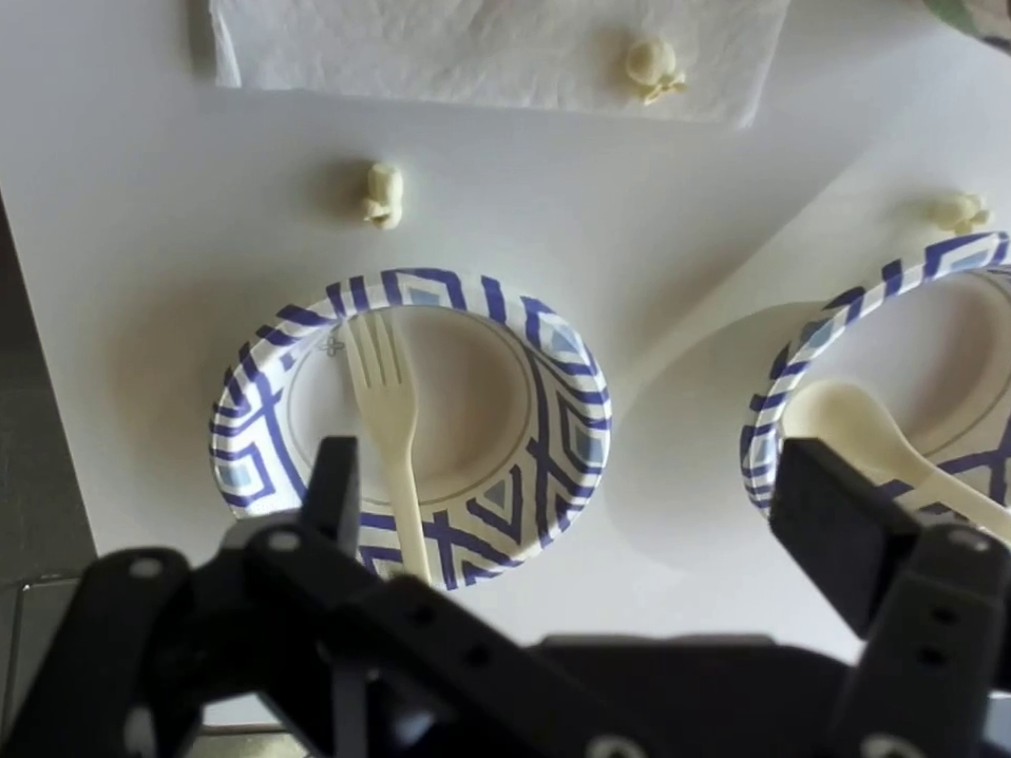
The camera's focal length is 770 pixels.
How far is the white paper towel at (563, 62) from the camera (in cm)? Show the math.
Actual size ≈ 18.0 cm
Edge pixels: (217, 62), (769, 62)
Size in the image = 769 - 217 = 552 px
Depth = focal length × actual size / size in the image = 770 × 18.0 / 552 = 25.1 cm
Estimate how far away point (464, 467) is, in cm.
33.8
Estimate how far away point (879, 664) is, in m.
0.082
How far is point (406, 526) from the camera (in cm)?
31.7
